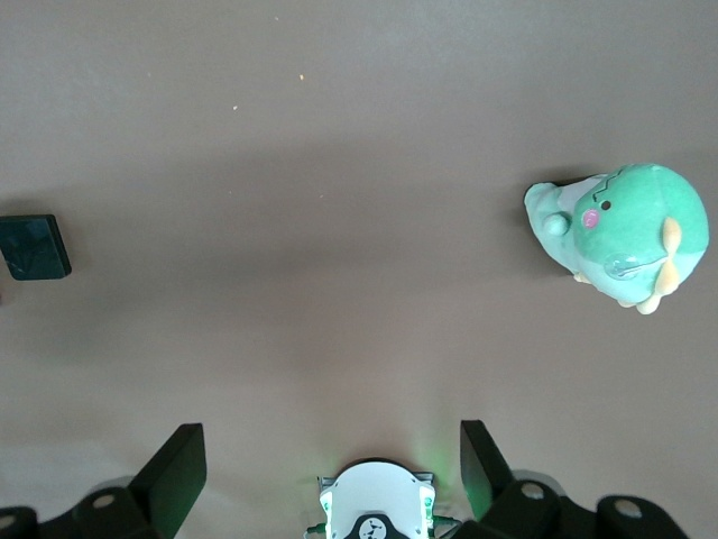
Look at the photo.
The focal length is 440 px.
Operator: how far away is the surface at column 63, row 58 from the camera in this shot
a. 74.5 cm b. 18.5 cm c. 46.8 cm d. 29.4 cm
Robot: c
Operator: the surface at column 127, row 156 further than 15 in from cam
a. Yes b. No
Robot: a
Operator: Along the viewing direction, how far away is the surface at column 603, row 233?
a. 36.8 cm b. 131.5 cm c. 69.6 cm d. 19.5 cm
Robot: a
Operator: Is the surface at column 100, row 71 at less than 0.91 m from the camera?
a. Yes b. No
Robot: a
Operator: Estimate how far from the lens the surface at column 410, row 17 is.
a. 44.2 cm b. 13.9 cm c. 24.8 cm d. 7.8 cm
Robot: a
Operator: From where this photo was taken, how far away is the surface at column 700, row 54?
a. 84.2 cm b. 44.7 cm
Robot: b
